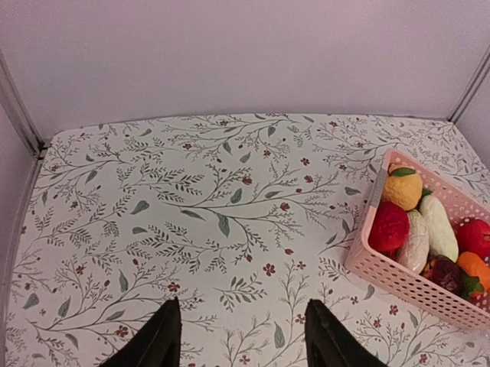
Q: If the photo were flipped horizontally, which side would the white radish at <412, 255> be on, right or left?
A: left
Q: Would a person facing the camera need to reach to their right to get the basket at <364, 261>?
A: no
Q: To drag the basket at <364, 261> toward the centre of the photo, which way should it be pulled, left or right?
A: left
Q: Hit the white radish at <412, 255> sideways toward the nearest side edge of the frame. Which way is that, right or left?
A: right
